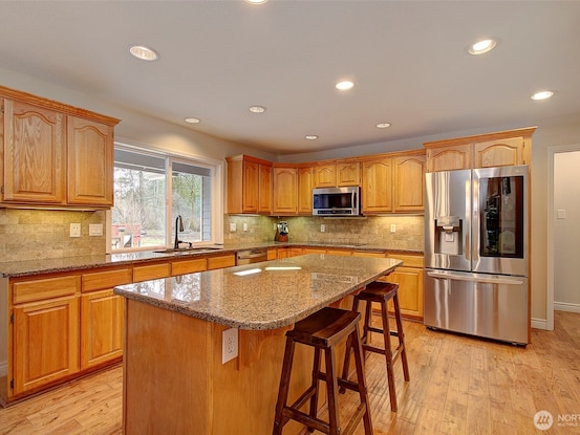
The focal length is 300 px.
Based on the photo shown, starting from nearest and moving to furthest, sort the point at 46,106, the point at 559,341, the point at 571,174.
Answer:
the point at 46,106, the point at 559,341, the point at 571,174

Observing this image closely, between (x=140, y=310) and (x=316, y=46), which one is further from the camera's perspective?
(x=316, y=46)

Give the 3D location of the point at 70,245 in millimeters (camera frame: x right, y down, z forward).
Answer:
(-2048, 265, 2830)

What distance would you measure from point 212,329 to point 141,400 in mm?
682

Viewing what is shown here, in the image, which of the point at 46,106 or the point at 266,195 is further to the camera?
the point at 266,195

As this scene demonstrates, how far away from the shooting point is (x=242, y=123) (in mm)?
3794

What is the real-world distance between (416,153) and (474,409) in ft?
9.85

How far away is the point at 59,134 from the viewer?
2508 mm

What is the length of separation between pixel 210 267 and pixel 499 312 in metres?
3.19

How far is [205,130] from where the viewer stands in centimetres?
411

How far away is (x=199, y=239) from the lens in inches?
173

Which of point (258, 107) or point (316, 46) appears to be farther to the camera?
point (258, 107)

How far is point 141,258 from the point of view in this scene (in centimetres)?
282

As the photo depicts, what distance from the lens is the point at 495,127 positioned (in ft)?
12.6

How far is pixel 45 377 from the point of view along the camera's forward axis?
2.21 m

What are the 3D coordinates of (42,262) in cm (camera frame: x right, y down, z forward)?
(-201, 37, 246)

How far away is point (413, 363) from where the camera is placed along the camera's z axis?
2.74m

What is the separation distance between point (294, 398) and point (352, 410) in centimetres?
51

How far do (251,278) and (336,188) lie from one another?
3137mm

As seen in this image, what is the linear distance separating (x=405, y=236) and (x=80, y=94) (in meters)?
4.29

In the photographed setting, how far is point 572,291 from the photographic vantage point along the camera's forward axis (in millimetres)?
4357

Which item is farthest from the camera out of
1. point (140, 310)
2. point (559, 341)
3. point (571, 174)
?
point (571, 174)

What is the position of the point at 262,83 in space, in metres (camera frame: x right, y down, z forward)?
(-0.24, -1.19, 2.68)
